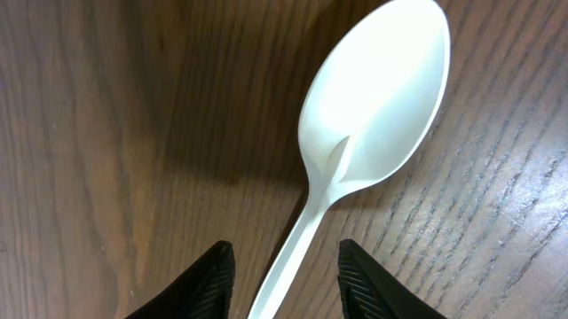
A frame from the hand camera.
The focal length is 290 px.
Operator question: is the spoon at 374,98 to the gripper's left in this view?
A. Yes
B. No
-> B
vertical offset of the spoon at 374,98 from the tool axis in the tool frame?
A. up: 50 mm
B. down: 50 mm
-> A
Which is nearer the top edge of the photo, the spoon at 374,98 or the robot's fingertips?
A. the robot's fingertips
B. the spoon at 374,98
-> B
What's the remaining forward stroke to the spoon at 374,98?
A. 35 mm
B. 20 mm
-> B
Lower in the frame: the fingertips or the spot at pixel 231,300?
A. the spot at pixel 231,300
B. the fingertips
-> A
